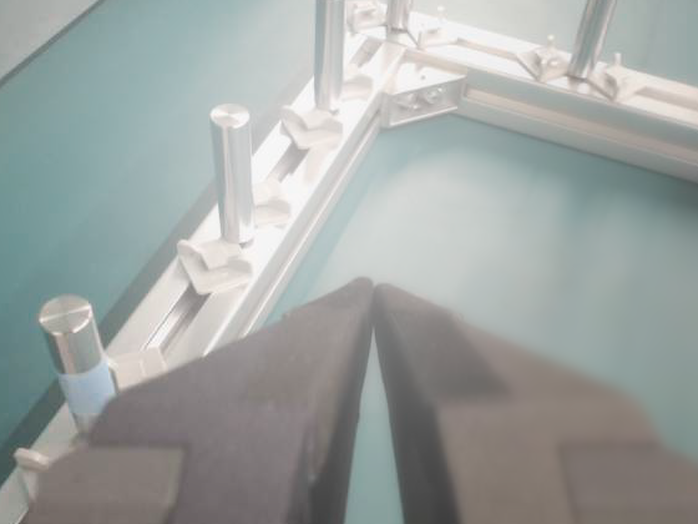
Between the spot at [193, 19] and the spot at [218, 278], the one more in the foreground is the spot at [218, 278].
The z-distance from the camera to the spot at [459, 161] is 361 millimetres.
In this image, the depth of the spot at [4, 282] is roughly 298 millimetres.
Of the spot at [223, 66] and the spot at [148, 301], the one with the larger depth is the spot at [223, 66].
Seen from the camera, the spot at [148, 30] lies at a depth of 420 millimetres.
